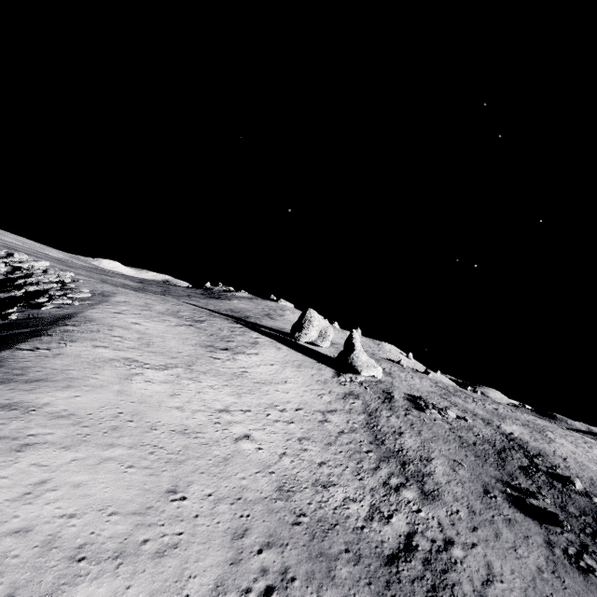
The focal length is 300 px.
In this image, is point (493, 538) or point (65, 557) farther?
point (493, 538)

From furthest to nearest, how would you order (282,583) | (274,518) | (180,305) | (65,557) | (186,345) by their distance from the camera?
(180,305) → (186,345) → (274,518) → (282,583) → (65,557)

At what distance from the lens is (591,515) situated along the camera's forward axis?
2334 cm

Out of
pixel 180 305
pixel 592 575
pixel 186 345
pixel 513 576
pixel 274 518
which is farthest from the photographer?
pixel 180 305

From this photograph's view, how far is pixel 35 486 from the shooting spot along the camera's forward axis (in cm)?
1069

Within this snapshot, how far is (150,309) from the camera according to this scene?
38906 millimetres

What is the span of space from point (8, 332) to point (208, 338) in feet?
58.9

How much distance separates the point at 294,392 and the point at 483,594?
19.9 m

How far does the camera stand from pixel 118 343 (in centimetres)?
2512

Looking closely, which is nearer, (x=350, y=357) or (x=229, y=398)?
(x=229, y=398)

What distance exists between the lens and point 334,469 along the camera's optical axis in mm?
21203

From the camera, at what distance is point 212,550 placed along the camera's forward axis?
37.8 feet

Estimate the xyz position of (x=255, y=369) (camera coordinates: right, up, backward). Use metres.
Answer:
(-4.79, -7.87, -32.94)

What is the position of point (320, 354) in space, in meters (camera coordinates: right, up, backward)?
(3.55, -9.13, -48.28)

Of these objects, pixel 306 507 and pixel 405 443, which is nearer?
pixel 306 507

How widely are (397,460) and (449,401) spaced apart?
909 inches

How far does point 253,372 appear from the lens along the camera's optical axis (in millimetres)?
32031

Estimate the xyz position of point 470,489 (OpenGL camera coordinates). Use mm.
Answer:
(13621, -15098, -23625)

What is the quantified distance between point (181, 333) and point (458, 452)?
3138 centimetres

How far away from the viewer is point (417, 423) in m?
32.9

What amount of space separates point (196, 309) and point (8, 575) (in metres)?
48.0

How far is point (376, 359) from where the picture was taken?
6306cm

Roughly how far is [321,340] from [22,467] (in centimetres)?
4484
